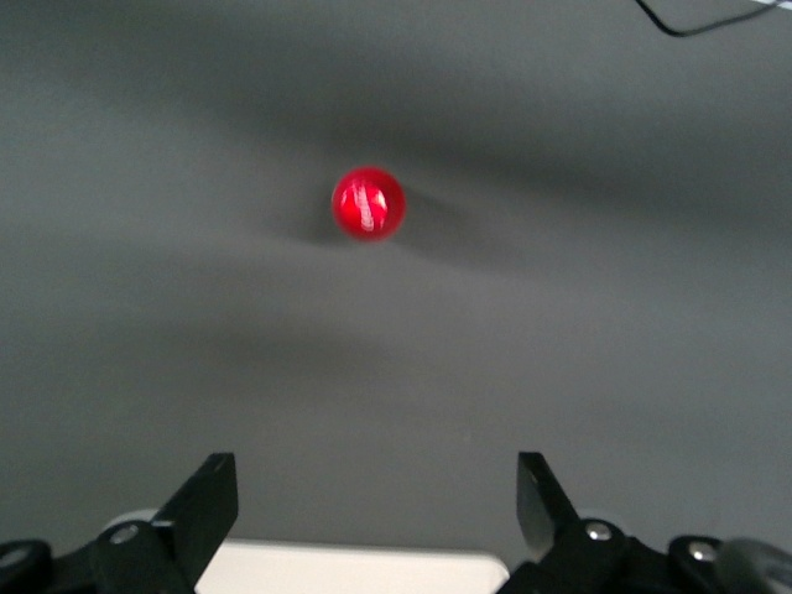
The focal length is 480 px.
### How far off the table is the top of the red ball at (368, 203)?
0.150 m

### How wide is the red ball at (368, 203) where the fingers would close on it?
0.043 m

